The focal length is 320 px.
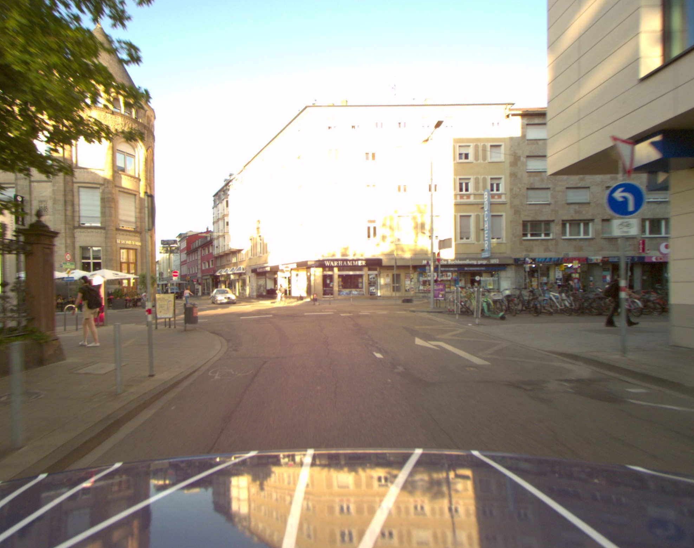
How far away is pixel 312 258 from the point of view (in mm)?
27148

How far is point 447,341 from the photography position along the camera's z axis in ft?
29.3

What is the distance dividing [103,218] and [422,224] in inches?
1151

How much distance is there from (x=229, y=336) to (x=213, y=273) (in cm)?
4953

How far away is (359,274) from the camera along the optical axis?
2919 cm

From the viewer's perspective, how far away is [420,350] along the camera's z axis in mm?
7789

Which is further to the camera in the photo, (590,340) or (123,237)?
(123,237)

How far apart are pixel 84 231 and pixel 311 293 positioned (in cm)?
2137

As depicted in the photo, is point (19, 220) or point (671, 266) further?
point (671, 266)

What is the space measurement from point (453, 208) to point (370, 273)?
375 inches

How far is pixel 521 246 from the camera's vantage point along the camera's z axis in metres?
31.1

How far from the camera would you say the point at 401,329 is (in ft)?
36.1

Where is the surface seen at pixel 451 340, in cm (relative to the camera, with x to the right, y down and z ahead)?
(277, 183, 899)

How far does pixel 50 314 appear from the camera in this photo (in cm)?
522

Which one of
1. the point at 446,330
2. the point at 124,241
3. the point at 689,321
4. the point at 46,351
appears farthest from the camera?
the point at 124,241

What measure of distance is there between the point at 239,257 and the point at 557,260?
1436 inches

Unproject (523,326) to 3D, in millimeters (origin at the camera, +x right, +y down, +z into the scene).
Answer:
(5939, 1822, 11676)

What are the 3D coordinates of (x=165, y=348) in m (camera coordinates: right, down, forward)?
(-4.79, 1.95, 7.84)

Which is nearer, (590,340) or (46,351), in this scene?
(46,351)

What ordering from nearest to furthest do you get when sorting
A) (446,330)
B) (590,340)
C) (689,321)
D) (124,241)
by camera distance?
(689,321), (590,340), (446,330), (124,241)

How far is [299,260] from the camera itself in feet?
94.6

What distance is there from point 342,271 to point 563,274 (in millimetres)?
20202

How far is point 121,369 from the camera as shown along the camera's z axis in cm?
562
